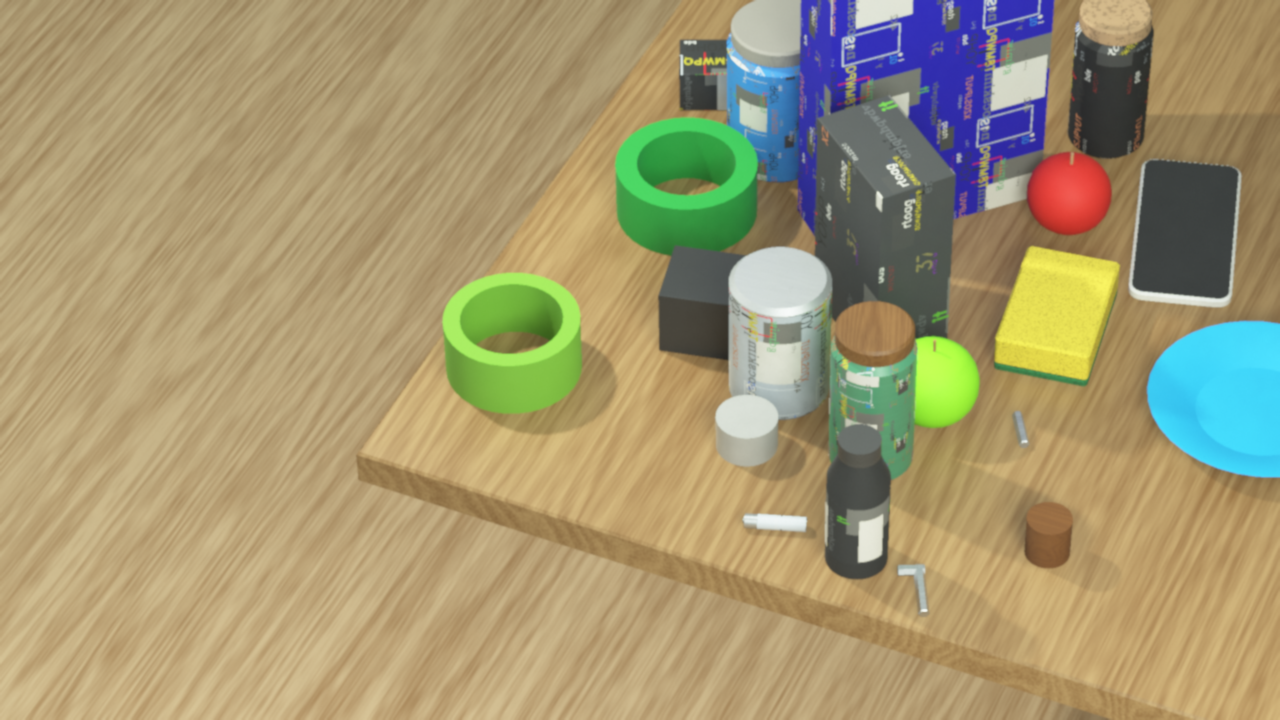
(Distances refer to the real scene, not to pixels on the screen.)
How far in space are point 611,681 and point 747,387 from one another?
0.959 m

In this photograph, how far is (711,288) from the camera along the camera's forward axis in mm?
2863

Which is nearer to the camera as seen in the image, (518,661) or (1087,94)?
(1087,94)

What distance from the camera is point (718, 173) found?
3026 mm

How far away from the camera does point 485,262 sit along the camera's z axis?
4.178m

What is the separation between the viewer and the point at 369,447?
9.279 ft

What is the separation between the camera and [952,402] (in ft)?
9.173

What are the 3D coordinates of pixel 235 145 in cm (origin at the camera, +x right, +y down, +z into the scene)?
(-44.9, -23.8, 432.8)

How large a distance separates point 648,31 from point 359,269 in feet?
1.667

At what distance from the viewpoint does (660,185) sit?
3036 mm

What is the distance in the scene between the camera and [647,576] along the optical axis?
12.584 ft

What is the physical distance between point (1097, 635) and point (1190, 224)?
1.414 ft

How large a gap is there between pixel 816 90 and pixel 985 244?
0.195 m

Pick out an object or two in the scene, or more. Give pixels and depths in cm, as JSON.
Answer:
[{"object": "phone", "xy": [1185, 233], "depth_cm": 297.2}, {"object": "jar", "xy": [766, 84], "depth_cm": 296.3}]

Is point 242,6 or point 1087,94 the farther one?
point 242,6

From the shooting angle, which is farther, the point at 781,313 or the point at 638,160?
the point at 638,160

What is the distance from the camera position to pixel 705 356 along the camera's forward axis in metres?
2.891

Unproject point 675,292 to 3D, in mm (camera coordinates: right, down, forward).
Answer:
(26, -50, 2861)
